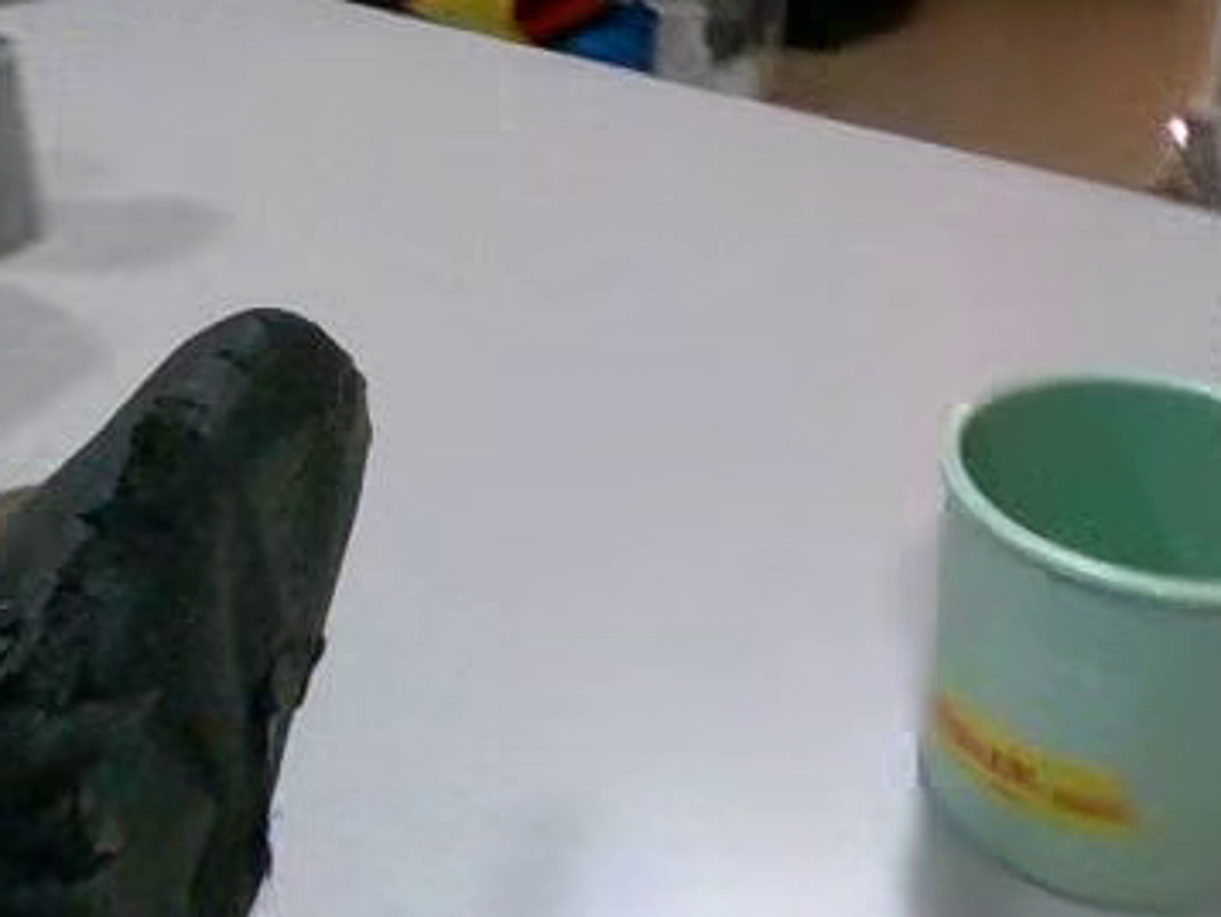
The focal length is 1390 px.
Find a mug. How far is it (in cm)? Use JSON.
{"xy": [1130, 641], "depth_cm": 23.3}
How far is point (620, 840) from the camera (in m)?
0.28
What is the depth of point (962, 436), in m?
0.28
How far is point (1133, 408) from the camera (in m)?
0.30
